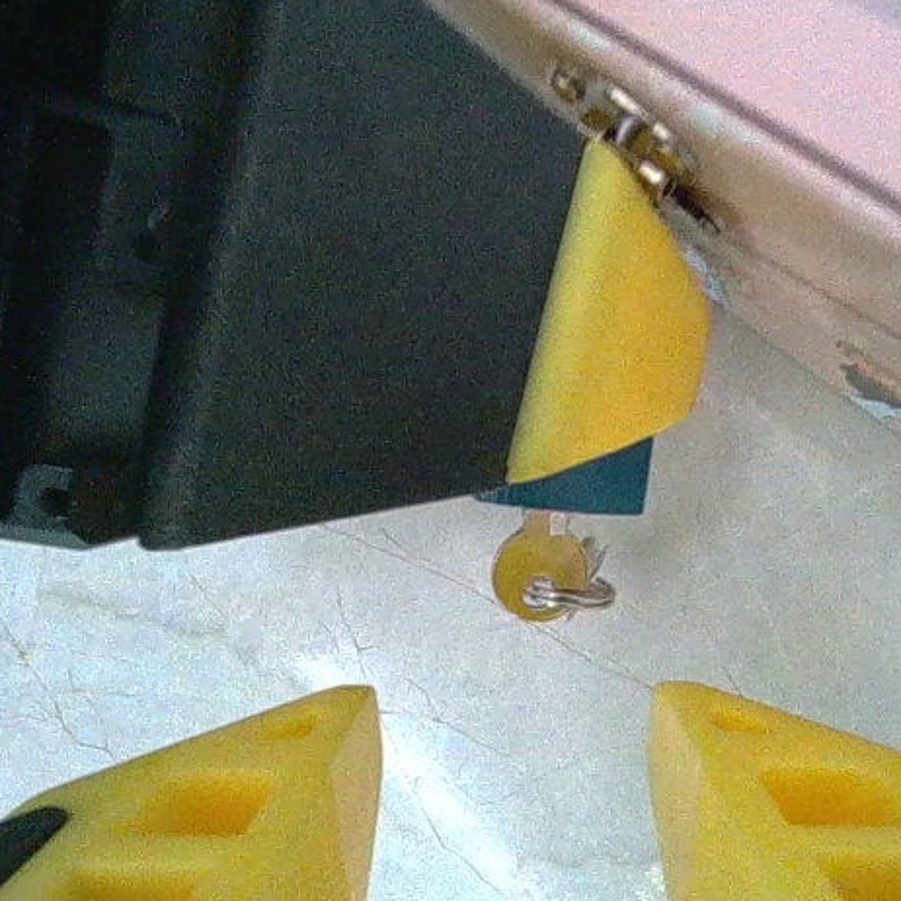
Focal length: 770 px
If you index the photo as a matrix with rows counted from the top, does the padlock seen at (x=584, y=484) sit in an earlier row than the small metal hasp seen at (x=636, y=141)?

No.

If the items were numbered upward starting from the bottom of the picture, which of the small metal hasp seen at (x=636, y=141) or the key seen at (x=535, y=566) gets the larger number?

The small metal hasp.

